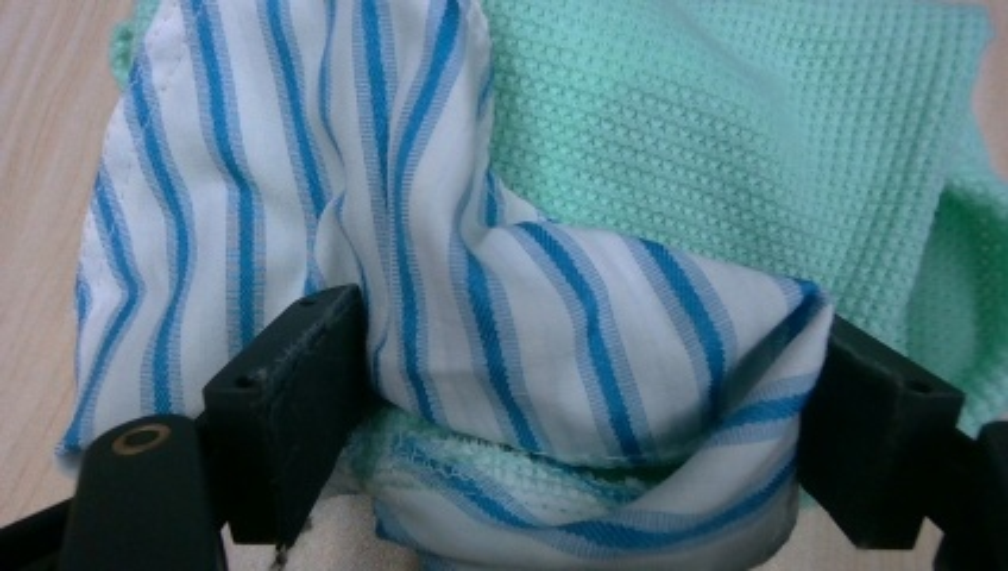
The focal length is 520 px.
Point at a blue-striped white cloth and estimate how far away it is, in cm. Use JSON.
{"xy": [602, 350], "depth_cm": 7.4}
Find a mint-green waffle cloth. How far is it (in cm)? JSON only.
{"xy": [747, 132], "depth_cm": 8.5}
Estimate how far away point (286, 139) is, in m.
0.09
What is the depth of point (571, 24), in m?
0.09
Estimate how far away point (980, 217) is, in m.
0.09
